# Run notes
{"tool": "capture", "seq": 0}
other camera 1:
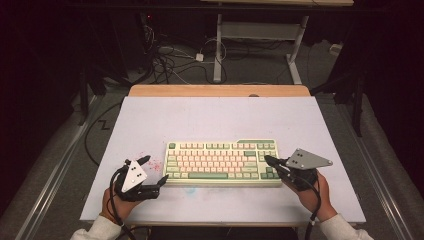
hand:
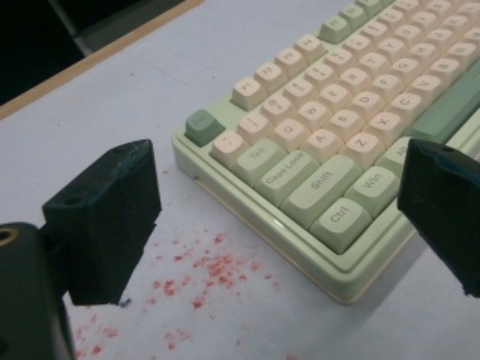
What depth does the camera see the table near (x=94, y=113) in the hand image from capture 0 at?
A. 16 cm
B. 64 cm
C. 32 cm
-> C.
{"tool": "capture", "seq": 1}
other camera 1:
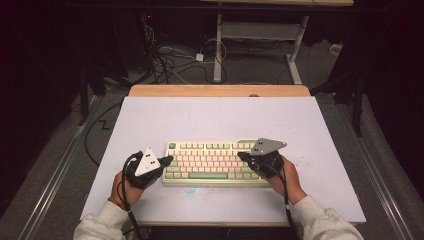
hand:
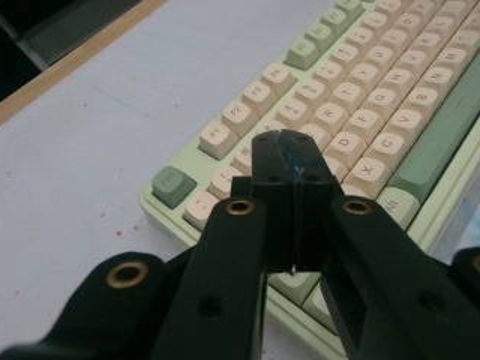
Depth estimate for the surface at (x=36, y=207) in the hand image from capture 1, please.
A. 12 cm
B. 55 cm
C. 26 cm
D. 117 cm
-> C.
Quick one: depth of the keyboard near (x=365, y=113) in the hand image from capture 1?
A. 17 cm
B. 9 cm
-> A.
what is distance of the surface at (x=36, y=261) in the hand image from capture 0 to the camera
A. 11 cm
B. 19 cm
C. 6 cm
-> C.
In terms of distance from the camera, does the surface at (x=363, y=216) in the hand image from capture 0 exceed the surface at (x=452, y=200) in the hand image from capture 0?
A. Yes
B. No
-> A.
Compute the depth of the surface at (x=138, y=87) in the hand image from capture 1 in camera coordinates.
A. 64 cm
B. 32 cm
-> B.
